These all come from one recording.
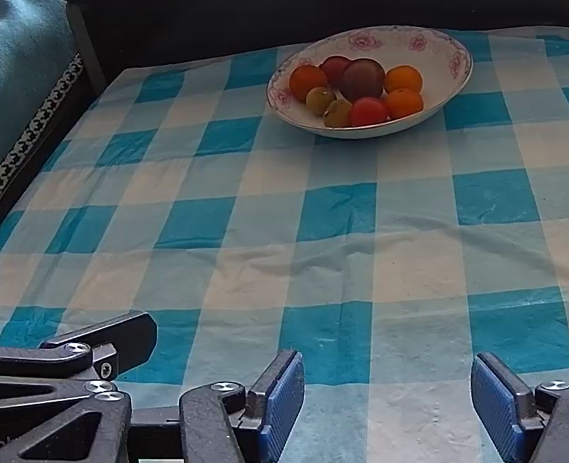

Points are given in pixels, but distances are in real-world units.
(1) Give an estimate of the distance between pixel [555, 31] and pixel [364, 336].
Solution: 40.5 centimetres.
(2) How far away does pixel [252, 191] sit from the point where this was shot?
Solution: 42.2 centimetres.
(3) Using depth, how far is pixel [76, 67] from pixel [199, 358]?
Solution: 47.1 centimetres.
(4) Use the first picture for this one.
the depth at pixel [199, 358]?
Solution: 31.4 centimetres.
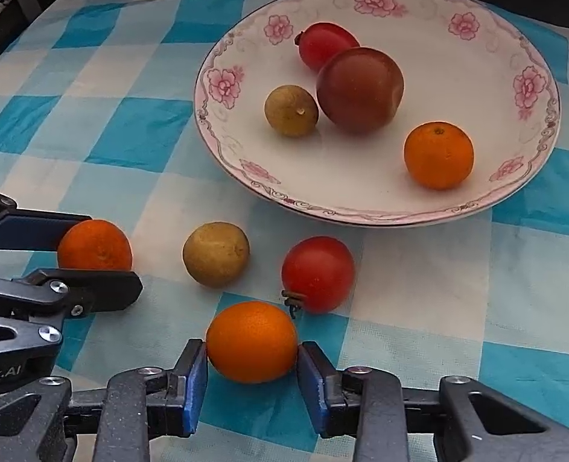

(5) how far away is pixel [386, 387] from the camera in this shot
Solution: 9.0 centimetres.
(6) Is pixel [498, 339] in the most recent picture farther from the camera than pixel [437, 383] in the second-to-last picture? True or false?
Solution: False.
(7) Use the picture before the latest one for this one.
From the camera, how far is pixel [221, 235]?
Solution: 39.1 centimetres.
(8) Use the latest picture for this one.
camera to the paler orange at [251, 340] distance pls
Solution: 13.5 centimetres.
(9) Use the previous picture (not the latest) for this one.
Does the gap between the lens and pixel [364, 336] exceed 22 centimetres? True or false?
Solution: True.
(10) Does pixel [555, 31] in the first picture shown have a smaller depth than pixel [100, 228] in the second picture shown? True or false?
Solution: False.
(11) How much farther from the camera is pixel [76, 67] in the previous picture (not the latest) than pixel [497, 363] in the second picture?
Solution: 46.4 centimetres.
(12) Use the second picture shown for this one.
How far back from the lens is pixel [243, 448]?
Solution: 15.4 centimetres.
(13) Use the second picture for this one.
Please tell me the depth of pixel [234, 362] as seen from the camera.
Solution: 13.5 centimetres.
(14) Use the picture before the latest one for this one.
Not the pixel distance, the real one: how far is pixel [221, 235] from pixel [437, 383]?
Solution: 19.6 centimetres.
